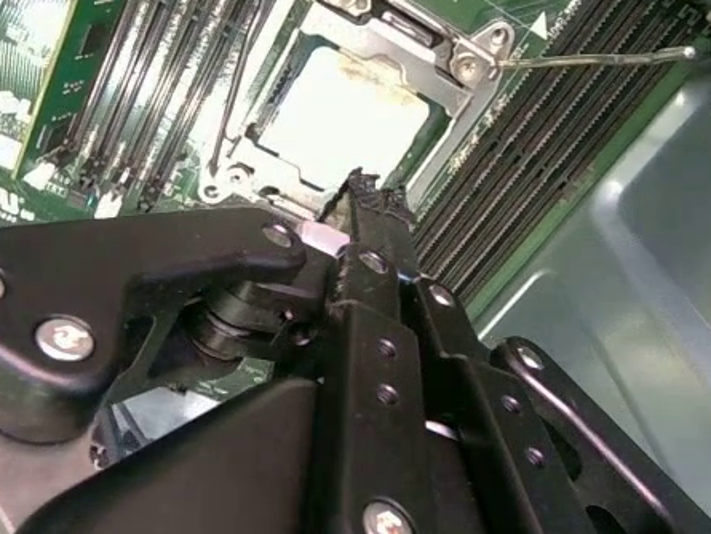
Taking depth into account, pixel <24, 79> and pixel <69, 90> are 30 mm apart.
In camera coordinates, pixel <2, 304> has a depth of 67 mm.
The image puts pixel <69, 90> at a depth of 181 mm.
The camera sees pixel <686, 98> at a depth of 213 mm.
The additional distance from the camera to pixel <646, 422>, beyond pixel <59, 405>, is 111 mm.
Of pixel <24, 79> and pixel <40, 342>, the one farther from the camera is pixel <24, 79>.
